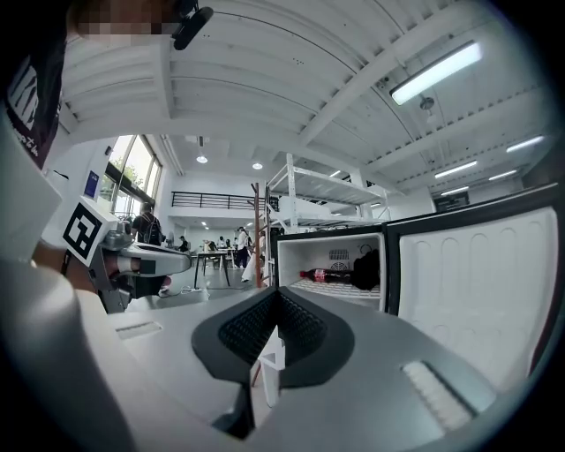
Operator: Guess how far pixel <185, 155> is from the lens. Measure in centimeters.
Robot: 457.1
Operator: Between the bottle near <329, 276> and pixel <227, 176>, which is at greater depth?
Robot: pixel <227, 176>
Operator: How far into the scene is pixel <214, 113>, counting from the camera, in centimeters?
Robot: 139.9
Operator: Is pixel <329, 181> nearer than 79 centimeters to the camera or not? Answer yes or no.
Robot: no
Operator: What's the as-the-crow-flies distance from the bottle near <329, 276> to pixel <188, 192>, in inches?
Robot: 289.2
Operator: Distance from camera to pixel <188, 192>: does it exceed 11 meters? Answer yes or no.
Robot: no
